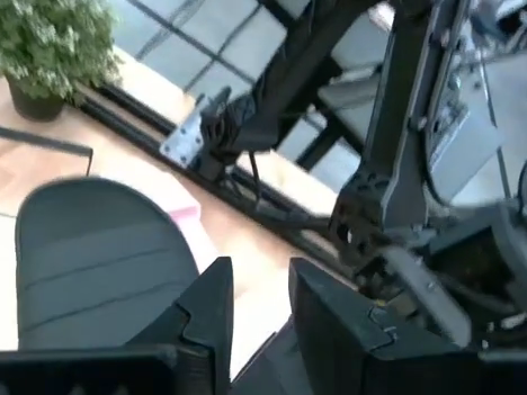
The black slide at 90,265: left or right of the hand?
left

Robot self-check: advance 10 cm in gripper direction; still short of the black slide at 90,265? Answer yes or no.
no

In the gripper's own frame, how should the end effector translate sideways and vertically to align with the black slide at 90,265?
left 8.3 cm, down 3.9 cm

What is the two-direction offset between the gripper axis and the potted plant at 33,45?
left 22.1 cm, up 8.5 cm

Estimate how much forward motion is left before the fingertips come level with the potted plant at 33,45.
32.6 cm

